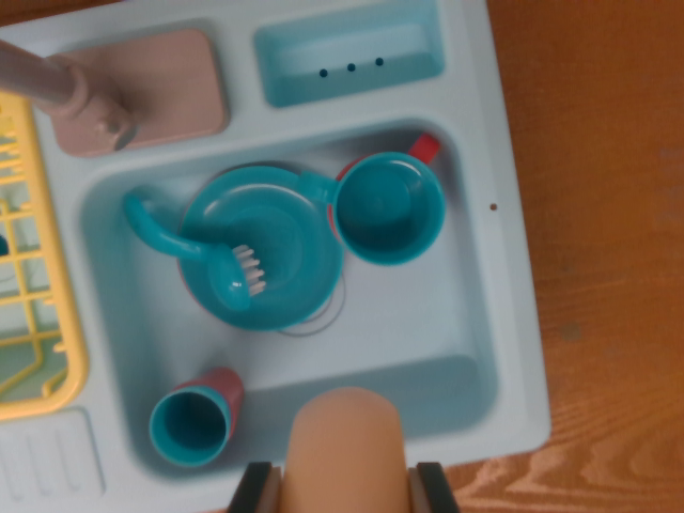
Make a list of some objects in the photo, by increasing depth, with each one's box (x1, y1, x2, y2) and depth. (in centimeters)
1. brown toy faucet: [0, 29, 229, 157], 31.1 cm
2. teal mug: [296, 134, 446, 265], 37.3 cm
3. teal cup: [149, 368, 244, 467], 38.2 cm
4. teal bowl: [178, 166, 343, 330], 38.8 cm
5. yellow dish rack: [0, 92, 88, 421], 40.0 cm
6. light blue toy sink: [0, 0, 549, 513], 40.1 cm

